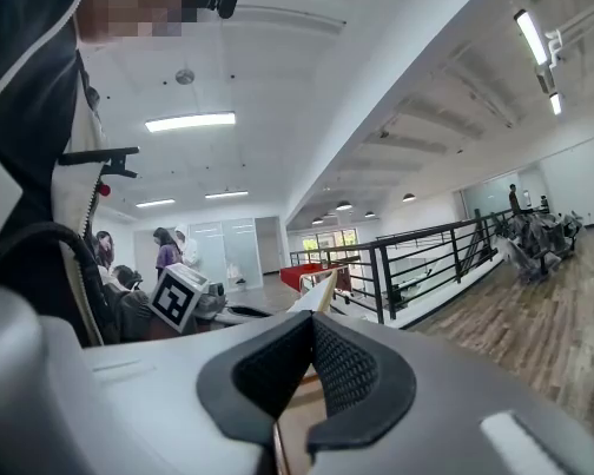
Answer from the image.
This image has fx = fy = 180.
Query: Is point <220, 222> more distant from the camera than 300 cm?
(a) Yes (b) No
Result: (a) Yes
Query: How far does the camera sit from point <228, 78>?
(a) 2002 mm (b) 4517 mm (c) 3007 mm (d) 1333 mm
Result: (a) 2002 mm
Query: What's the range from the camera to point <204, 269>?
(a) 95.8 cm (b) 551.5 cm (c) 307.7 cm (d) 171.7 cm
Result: (b) 551.5 cm
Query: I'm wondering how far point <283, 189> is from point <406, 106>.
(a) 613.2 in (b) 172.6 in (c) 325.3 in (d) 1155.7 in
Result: (b) 172.6 in
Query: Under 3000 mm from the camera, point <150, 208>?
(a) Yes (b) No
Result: (b) No
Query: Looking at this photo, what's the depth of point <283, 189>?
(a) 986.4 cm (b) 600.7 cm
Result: (b) 600.7 cm
